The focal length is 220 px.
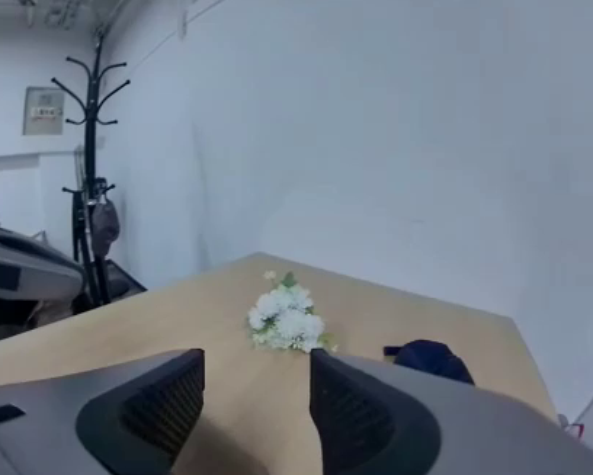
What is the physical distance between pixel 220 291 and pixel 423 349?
1.764 ft

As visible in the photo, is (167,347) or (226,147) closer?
(167,347)

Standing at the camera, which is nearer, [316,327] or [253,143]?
[316,327]

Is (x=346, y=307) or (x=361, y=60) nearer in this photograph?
(x=346, y=307)

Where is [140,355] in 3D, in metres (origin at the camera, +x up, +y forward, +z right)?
(-0.229, 0.324, -0.289)

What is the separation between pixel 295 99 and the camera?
2.941 ft

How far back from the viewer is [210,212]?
49.46 inches

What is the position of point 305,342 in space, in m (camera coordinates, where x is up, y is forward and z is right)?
(-0.205, 0.415, 0.023)

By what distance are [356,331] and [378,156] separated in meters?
0.61

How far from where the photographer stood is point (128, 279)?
6.923 feet

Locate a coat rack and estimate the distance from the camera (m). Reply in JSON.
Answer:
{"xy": [90, 135], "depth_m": 0.756}

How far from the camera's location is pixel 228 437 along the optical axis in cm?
22.6

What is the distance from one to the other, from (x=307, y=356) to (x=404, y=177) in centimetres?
67.0

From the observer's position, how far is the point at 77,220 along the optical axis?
725 millimetres

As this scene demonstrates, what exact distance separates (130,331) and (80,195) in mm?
869

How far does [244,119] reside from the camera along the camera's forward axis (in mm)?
1037

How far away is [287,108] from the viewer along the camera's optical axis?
92.3 cm

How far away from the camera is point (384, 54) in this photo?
70.0cm
